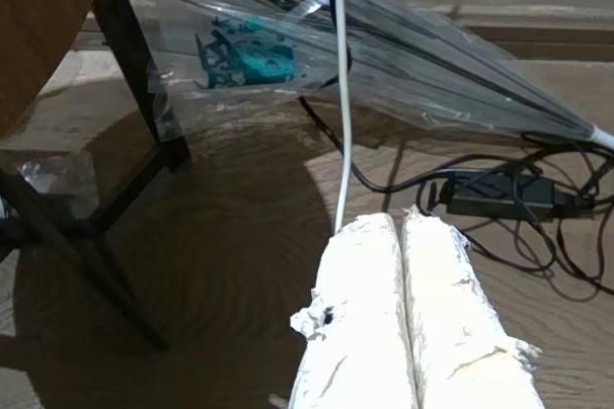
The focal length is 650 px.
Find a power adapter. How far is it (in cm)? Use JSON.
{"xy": [484, 193], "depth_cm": 56.7}
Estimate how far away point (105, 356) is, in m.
0.53
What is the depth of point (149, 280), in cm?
55.6
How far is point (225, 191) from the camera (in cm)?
59.4
